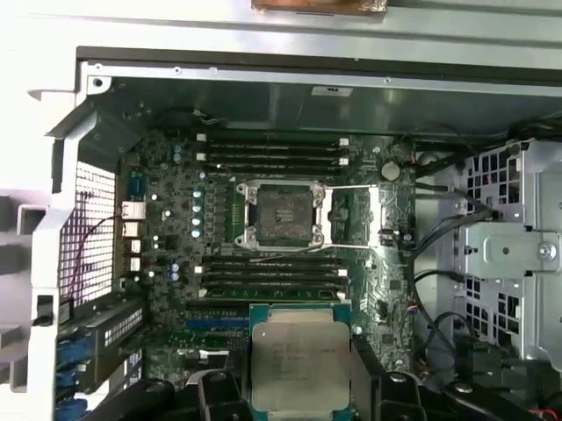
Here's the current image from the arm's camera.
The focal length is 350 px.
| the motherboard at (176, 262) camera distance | 36.5 cm |
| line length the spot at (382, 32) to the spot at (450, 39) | 8.3 cm |
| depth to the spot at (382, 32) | 40.9 cm |
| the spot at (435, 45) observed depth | 41.2 cm |
